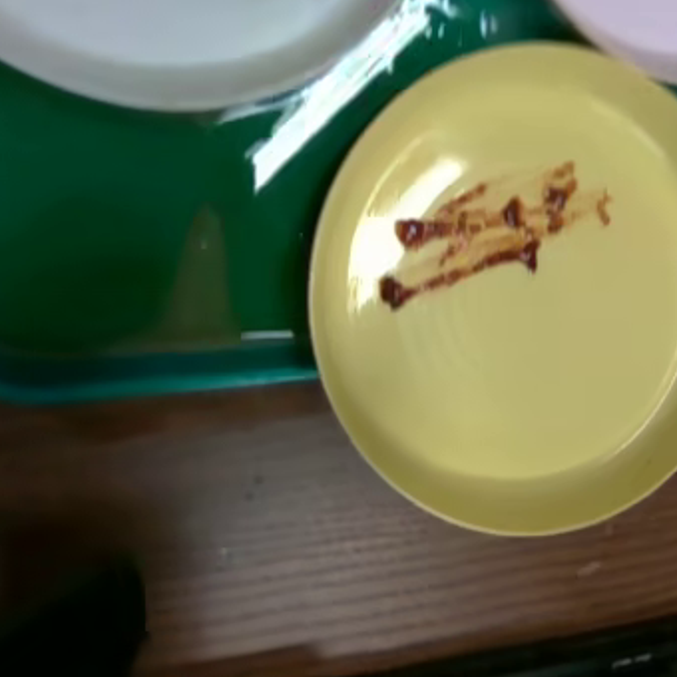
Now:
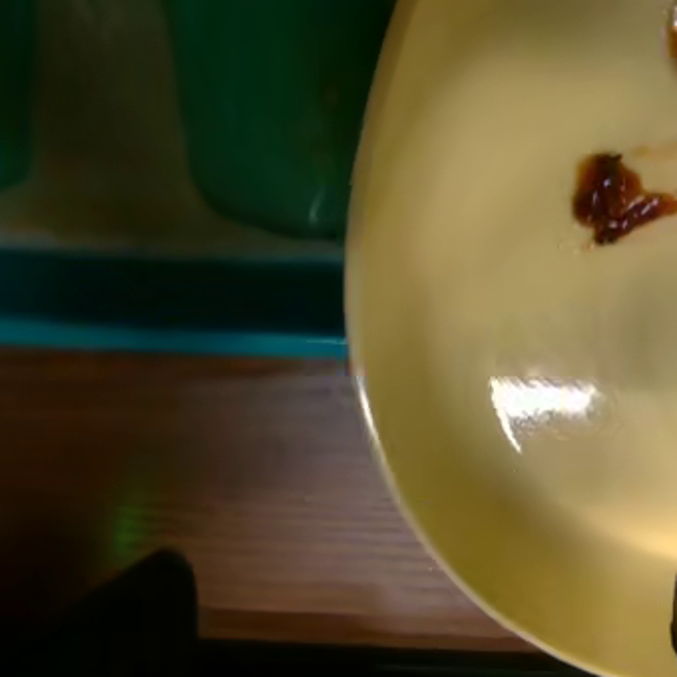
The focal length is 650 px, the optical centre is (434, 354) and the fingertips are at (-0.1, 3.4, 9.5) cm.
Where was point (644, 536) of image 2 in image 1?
[460, 466]
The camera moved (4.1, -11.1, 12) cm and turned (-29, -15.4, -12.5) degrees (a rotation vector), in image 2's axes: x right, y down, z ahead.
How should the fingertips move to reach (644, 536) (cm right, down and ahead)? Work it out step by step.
Same point in image 1: (460, 466)
Lens distortion: small
Corrected for the turn = (460, 466) rotated by (29, 15.4, 12.5) degrees = (660, 150)
Shift in y = 150 - 536 = -386 px
Pixels from centre = 150 - 354 = -204 px
Depth = (focal length · move down - pixels from centre · move ahead) / shift = (650 · (-11.1) - (-204) · 12) / (-386) = (-7215 - (-2448)) / (-386) = -4767 / (-386) = 12.3 cm
Right of the camera = (x - centre x) · depth / focal length = (644 - 434) · 12.3 / 650 = 4.0 cm
Down from the camera = (y - centre y) · depth / focal length = (536 - 354) · 12.3 / 650 = 3.4 cm
From the fingertips = (right, down, depth) - fingertips = (4.0, 3.4, 12.3) - (-0.1, 3.4, 9.5) = (4.1, 0.0, 2.8) cm
Between the fingers? no
